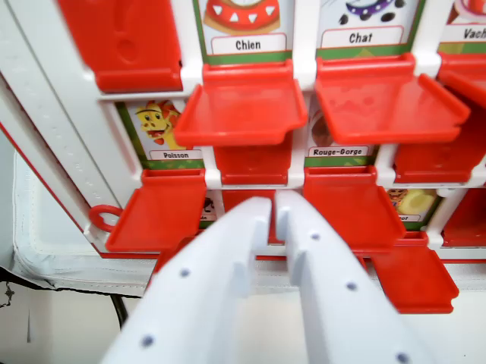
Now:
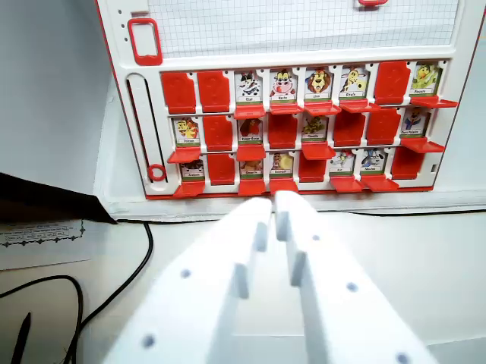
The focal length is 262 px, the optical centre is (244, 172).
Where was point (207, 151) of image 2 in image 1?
[222, 185]
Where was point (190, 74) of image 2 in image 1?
out of view
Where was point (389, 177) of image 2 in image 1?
out of view
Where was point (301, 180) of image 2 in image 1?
[444, 241]
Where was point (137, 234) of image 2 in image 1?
[102, 309]
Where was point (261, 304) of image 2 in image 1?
out of view
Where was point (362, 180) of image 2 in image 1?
out of view
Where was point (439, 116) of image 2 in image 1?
out of view
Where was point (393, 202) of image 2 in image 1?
out of view
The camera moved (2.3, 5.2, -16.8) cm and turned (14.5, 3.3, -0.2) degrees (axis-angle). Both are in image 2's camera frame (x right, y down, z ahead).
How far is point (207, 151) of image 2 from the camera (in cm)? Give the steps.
Same point in image 1: (222, 185)
Lens distortion: small
Without the rotation = (222, 185) rotated by (-14.5, -3.3, 0.2) degrees = (205, 254)
Shift in y = 254 - 151 = 103 px
Pixels from centre = 254 - 172 = 82 px
Depth = (focal length · move down - pixels from centre · move ahead) / shift = (262 · 5.2 - 82 · (-16.8)) / 103 = (1362.4 - (-1377.6)) / 103 = 2740 / 103 = 26.6 cm
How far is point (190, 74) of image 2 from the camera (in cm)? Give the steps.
Same point in image 1: out of view, so can't triangulate
Estimated depth ≈ 23.4 cm
